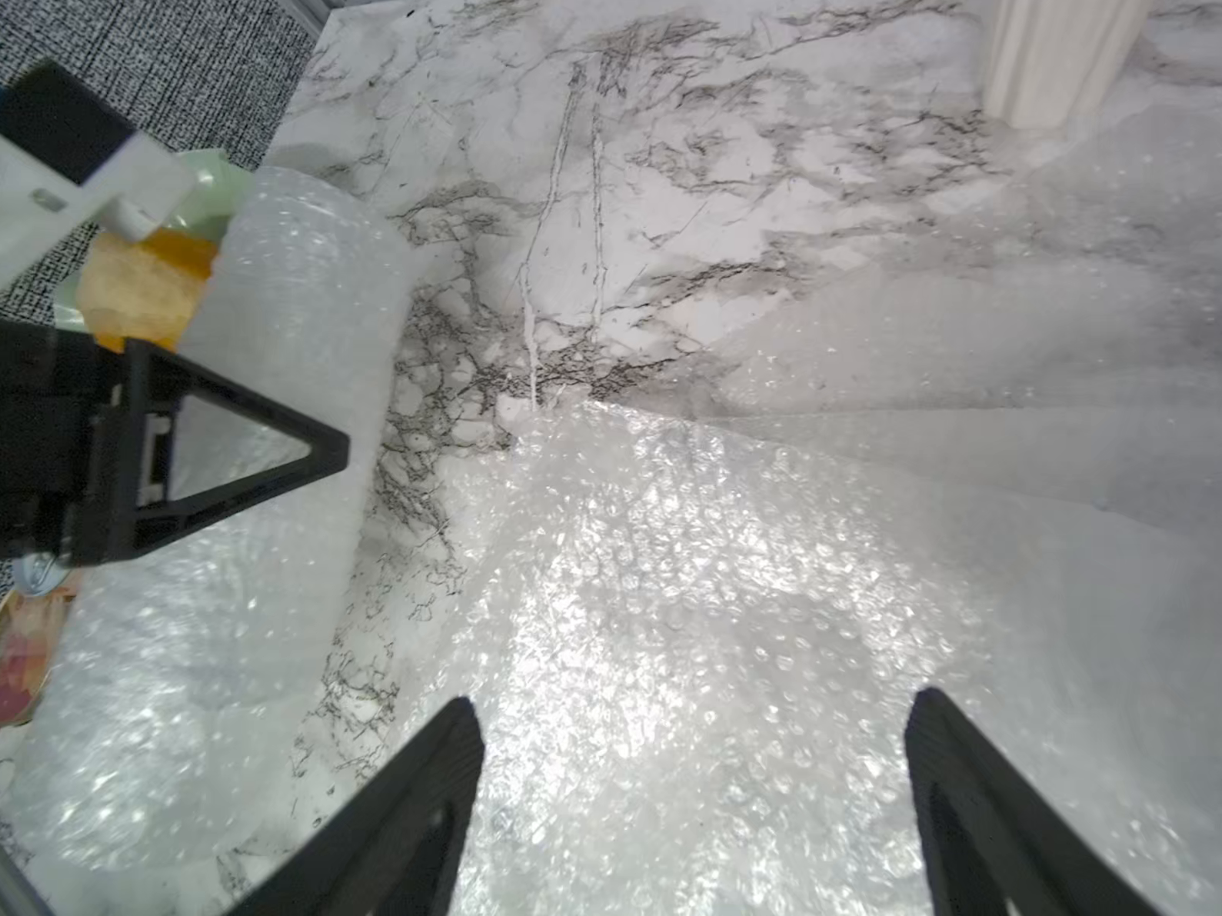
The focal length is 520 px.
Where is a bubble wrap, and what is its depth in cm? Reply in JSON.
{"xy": [720, 597], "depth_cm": 24.9}
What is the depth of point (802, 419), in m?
0.26
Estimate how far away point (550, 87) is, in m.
0.40
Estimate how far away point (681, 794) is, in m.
0.23
